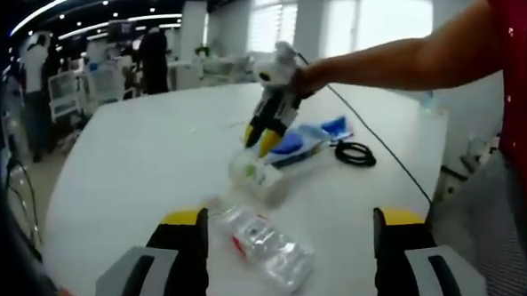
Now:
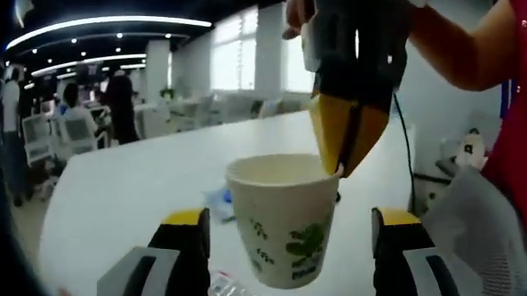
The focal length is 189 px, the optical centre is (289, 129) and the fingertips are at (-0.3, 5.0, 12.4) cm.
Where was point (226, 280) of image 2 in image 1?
[263, 223]
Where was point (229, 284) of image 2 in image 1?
[267, 227]
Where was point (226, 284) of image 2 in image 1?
[263, 227]
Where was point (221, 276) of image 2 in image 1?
[259, 219]
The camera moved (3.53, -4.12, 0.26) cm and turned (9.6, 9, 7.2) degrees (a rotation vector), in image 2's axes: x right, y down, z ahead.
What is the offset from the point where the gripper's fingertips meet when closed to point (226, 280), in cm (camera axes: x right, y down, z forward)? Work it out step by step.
In image 1: (263, 223)
Lens distortion: too large to triangulate
Depth by eye ~ 16.5 cm
Right of the camera ~ -7.7 cm
Down from the camera ~ 18.4 cm
Offset = (right, down, depth) - fingertips = (-7.7, 18.4, 16.5) - (-0.3, 5.0, 12.4) = (-7.4, 13.4, 4.1) cm
Between the fingers? no
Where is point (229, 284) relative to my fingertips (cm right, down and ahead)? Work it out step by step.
In image 1: (267, 227)
Lens distortion: too large to triangulate
Depth by eye ~ 16.0 cm
Right of the camera ~ -7.1 cm
Down from the camera ~ 18.4 cm
Offset = (right, down, depth) - fingertips = (-7.1, 18.4, 16.0) - (-0.3, 5.0, 12.4) = (-6.8, 13.4, 3.6) cm
Between the fingers? no
